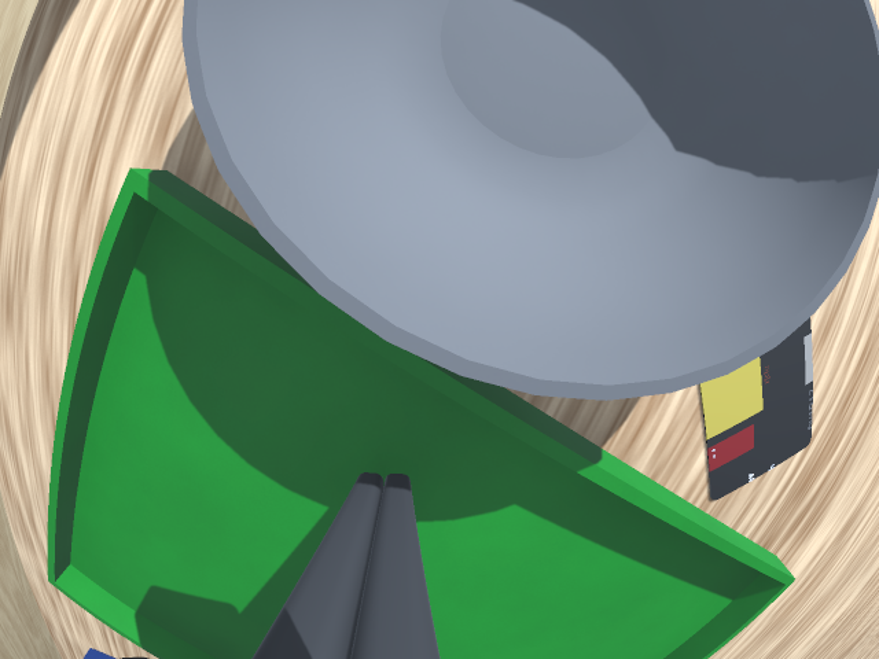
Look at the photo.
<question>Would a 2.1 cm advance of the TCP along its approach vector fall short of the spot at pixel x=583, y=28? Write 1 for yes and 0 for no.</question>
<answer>0</answer>
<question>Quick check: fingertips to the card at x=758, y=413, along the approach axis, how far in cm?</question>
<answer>1.3 cm.</answer>
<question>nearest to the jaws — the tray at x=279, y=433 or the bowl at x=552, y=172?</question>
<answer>The tray.</answer>
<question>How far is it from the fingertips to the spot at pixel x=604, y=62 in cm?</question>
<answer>13.5 cm.</answer>
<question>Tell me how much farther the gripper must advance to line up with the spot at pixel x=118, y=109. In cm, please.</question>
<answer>1.0 cm.</answer>
